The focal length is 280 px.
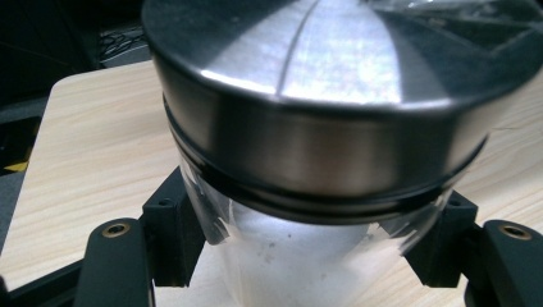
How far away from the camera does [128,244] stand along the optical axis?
0.06 m

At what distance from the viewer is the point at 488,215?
203mm

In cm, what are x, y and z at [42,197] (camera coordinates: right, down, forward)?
(-19.1, 3.7, 23.0)

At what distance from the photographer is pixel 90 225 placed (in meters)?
0.21

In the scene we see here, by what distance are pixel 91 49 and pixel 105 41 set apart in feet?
1.27

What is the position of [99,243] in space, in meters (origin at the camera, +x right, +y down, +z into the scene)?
(-0.038, 0.020, 0.061)

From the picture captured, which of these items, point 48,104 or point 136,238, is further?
point 48,104

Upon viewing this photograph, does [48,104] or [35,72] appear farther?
[35,72]

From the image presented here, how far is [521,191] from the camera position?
21.8 cm

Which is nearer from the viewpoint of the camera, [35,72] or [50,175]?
[50,175]

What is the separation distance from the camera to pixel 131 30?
6.071 ft

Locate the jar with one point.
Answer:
(307, 154)

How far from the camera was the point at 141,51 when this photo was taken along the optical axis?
5.605ft

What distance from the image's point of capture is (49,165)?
256 mm

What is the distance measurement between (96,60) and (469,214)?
1746 mm

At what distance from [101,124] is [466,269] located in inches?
13.04

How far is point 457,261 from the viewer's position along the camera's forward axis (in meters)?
0.07

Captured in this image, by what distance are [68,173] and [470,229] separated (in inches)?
11.58
